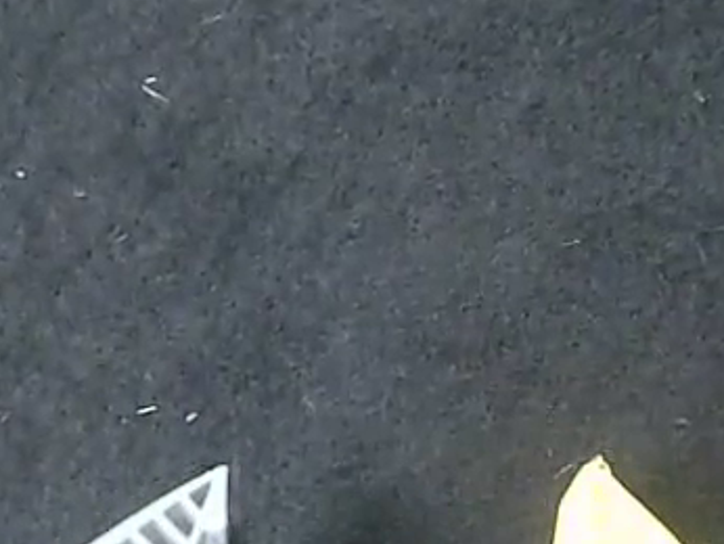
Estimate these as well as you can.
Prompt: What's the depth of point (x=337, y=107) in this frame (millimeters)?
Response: 169 millimeters

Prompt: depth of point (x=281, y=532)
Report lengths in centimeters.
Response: 15.1 centimeters

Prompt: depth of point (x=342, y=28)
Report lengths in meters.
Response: 0.173 meters

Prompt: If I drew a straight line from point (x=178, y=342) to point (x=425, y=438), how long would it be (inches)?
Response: 1.7 inches

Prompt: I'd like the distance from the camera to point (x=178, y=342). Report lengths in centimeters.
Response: 15.7 centimeters

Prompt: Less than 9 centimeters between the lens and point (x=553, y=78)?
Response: No

